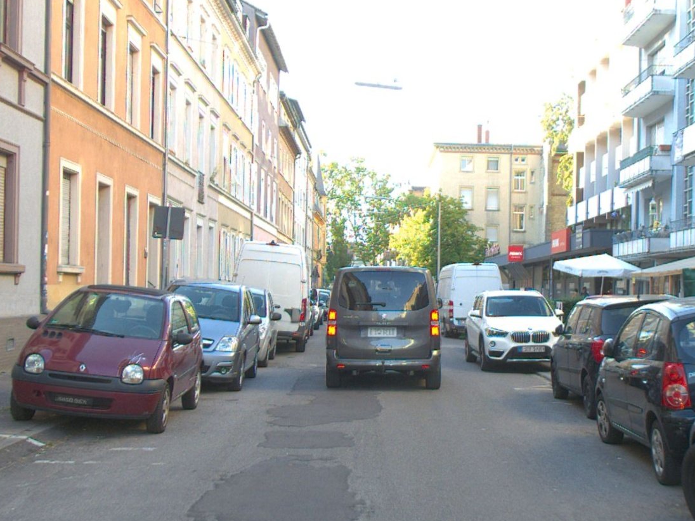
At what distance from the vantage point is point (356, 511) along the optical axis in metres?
7.19

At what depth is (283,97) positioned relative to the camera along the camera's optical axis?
63.1 meters

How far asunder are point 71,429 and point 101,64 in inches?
530

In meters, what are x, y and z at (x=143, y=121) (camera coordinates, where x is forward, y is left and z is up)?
(26.46, 5.19, 3.37)

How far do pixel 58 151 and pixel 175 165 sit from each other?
11.1 m

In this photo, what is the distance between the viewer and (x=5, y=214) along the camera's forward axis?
17218mm

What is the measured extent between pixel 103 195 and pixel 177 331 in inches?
484

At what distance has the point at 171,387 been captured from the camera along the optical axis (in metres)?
11.2

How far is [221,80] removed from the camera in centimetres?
3944

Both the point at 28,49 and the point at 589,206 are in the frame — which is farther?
the point at 589,206

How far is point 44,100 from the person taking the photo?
18627mm

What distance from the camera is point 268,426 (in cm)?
1176

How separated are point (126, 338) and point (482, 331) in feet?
37.3

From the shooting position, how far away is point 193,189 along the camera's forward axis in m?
33.7

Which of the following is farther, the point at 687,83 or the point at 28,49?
the point at 687,83

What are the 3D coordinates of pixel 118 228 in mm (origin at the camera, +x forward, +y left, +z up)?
(24033, 5300, 696)

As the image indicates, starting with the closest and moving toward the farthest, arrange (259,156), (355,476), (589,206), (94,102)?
1. (355,476)
2. (94,102)
3. (259,156)
4. (589,206)

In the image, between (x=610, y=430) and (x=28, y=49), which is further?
(x=28, y=49)

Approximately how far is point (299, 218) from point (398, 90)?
5110 centimetres

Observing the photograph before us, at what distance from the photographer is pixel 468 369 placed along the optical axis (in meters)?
21.0

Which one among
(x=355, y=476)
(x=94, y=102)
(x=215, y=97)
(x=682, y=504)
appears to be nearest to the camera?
(x=682, y=504)

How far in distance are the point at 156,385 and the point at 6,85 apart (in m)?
8.09

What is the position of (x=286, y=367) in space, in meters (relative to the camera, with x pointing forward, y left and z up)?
(21.45, 1.26, -2.15)
